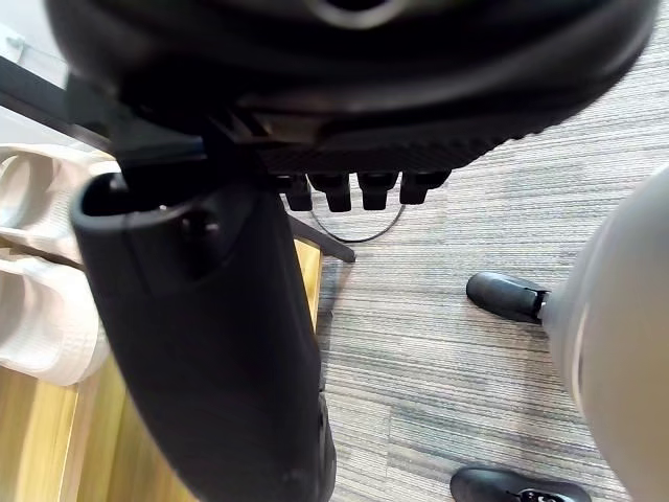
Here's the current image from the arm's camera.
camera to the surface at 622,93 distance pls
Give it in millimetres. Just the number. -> 516
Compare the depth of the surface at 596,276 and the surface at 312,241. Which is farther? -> surface at 312,241
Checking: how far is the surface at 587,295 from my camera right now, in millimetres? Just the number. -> 213
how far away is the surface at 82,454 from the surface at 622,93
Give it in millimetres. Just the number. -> 848
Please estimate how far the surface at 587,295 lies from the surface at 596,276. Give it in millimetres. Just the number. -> 15
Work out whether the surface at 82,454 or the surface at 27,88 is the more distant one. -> surface at 82,454
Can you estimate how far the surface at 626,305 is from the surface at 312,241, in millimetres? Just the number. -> 419
